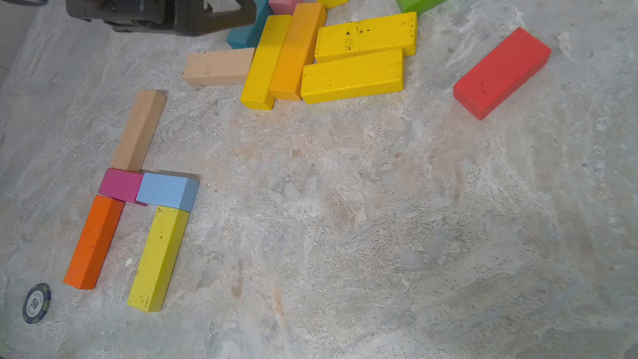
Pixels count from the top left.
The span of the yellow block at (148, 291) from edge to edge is 1.3 inches.
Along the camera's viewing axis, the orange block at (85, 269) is 12.2 inches out.
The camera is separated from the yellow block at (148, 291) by 10.8 inches.
